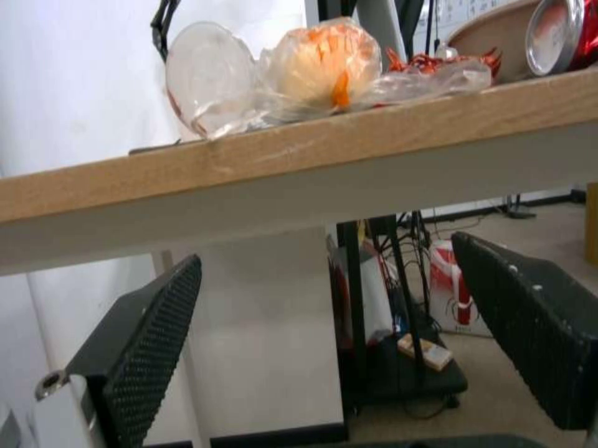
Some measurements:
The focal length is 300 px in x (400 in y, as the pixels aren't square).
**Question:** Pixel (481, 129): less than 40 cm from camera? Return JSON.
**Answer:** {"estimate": true}

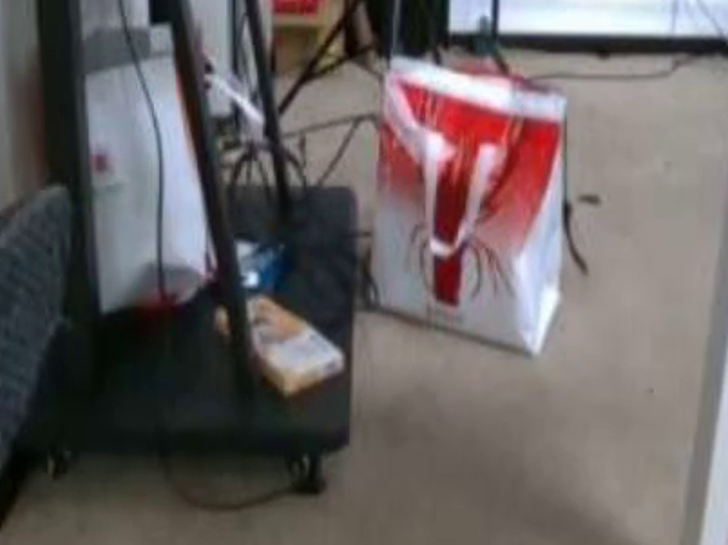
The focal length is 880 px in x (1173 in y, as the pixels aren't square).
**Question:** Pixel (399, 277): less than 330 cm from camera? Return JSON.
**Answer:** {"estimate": true}

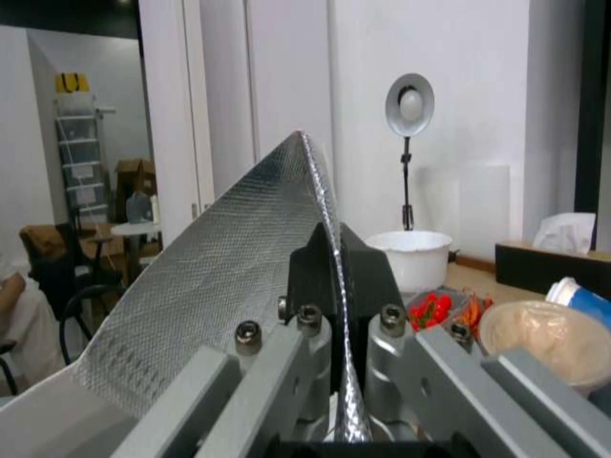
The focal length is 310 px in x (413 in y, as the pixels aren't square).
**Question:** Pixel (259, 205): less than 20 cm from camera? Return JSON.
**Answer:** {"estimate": true}

